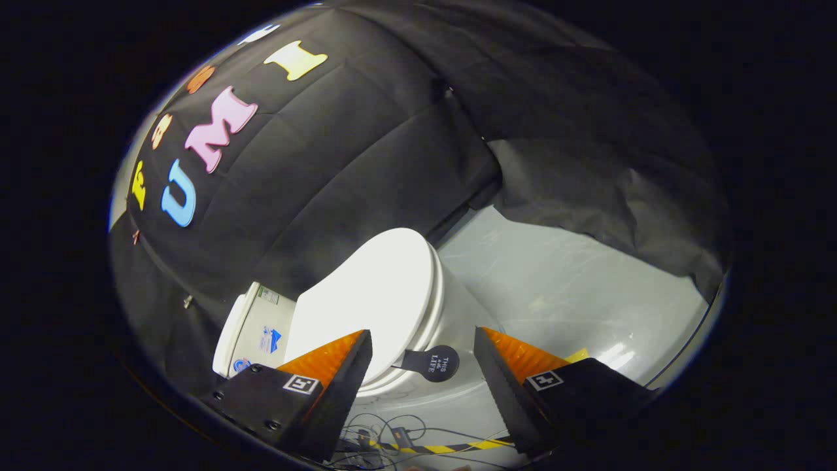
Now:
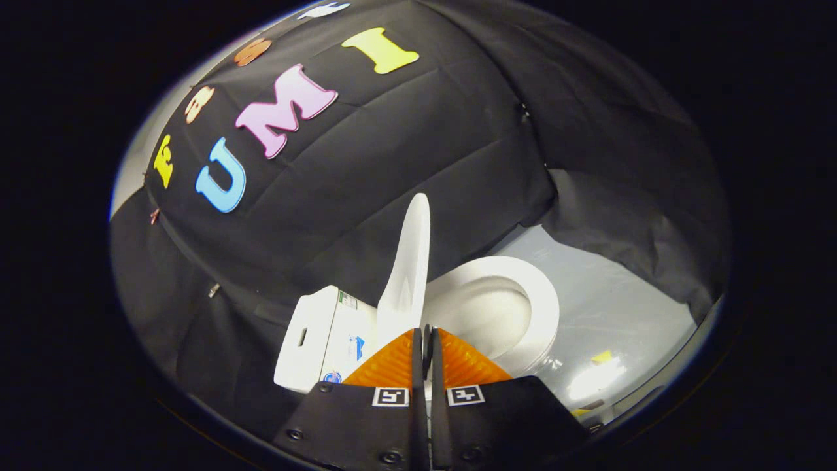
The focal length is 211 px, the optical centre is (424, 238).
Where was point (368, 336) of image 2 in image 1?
[285, 330]
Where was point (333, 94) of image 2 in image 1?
[254, 107]
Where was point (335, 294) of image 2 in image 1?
[255, 289]
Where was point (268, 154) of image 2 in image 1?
[208, 169]
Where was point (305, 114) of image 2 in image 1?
[233, 128]
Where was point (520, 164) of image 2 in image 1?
[448, 141]
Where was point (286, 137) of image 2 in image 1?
[220, 152]
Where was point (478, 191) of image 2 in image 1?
[403, 176]
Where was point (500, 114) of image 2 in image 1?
[414, 92]
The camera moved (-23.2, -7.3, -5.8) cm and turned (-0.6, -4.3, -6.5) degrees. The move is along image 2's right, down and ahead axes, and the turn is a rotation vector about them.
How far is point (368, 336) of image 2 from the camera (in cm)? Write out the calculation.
In image 1: (285, 330)
Lens distortion: too large to triangulate
Depth ≈ 54.6 cm
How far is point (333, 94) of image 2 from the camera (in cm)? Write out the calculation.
In image 1: (254, 107)
Lens distortion: too large to triangulate
Depth ≈ 51.6 cm
